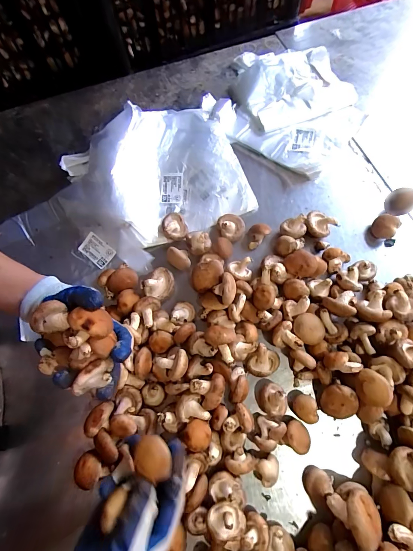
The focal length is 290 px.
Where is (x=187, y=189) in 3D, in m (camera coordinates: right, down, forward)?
(-0.037, -0.165, 0.553)

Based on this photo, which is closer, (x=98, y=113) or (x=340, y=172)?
(x=340, y=172)

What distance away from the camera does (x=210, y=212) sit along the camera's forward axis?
536 mm

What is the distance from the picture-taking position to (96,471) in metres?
0.381

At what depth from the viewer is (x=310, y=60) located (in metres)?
0.649

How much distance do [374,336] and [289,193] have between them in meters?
0.299

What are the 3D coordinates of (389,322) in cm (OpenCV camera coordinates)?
(26.1, 6.8, 41.2)

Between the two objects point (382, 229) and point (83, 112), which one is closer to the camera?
point (382, 229)

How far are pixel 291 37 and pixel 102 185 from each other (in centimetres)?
63.3

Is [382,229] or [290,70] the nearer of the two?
[382,229]

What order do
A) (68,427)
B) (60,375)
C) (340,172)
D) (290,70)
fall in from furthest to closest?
1. (290,70)
2. (340,172)
3. (68,427)
4. (60,375)

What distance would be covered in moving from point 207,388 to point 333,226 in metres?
0.351

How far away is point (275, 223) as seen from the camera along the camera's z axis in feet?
1.817

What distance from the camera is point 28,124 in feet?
2.110

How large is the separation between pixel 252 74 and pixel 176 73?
0.622ft

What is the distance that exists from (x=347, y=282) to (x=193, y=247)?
255 mm

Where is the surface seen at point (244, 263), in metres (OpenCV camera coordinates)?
(0.064, -0.020, 0.482)

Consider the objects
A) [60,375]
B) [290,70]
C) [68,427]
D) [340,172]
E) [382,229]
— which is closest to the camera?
[60,375]

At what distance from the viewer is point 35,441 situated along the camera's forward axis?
1.392ft

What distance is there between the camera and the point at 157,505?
0.927 feet

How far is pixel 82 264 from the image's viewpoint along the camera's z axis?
1.712ft

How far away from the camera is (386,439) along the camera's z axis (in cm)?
38.9

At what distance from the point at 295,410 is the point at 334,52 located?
2.587ft
